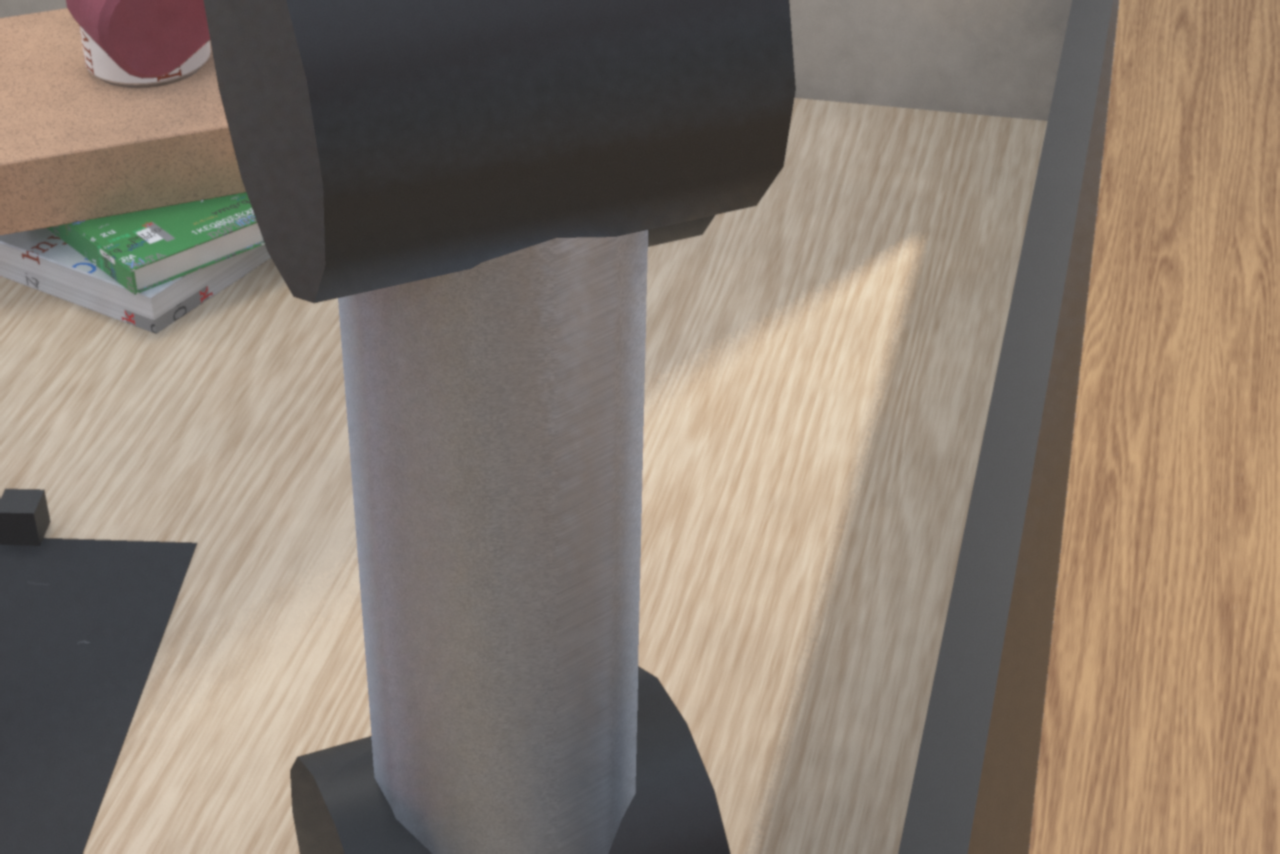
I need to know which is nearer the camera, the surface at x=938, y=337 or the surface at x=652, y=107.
The surface at x=652, y=107
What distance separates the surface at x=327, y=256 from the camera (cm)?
Approx. 52.4 cm
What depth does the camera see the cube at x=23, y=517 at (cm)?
Approx. 104.1 cm
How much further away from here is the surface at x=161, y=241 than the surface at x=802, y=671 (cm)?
Approx. 22.5 cm
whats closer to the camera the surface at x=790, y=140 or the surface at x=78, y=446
The surface at x=78, y=446
